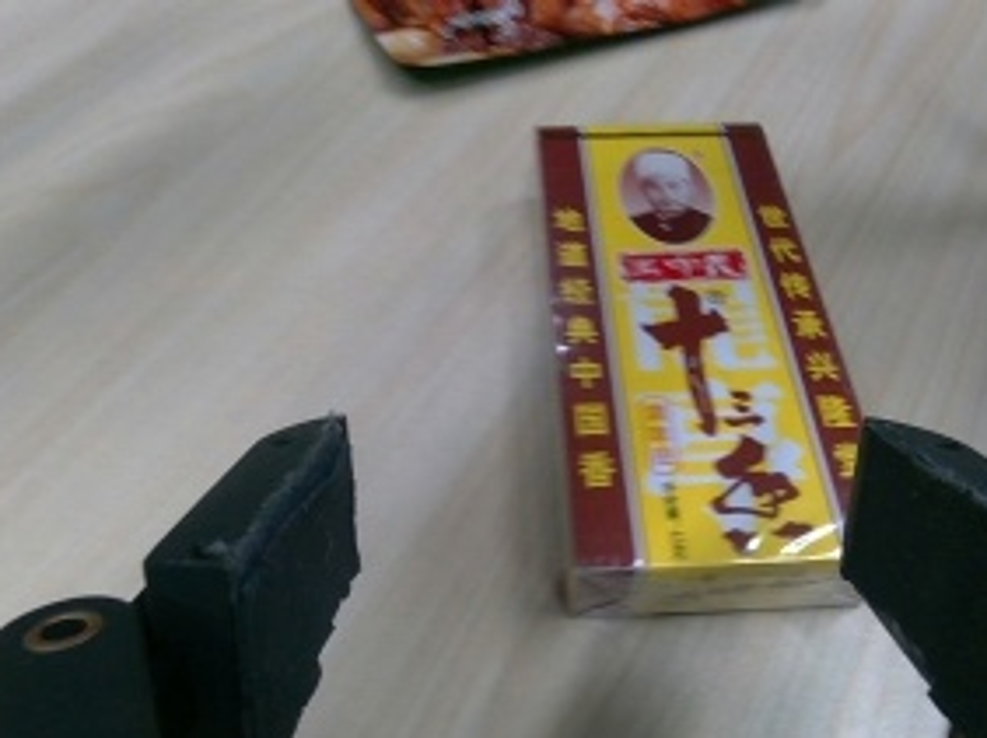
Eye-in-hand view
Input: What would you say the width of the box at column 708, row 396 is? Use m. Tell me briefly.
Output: The breadth of the box at column 708, row 396 is about 0.057 metres.
